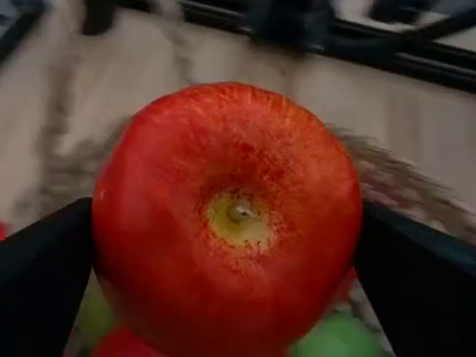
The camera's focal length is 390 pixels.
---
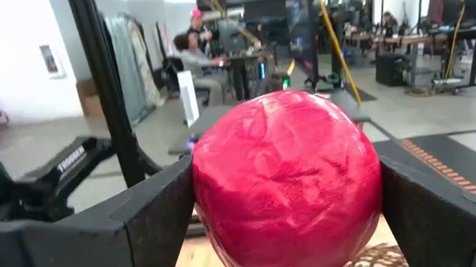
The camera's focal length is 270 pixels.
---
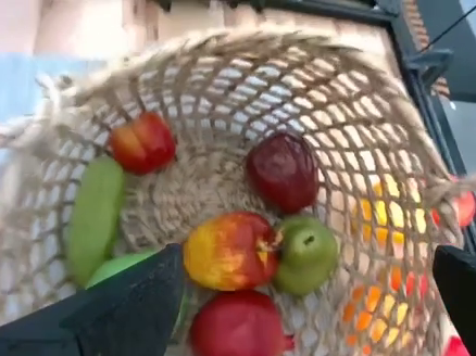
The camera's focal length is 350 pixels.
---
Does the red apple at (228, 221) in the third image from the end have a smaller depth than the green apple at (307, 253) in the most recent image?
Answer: Yes.
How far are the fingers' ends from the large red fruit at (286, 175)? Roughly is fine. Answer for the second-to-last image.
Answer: 26 mm.
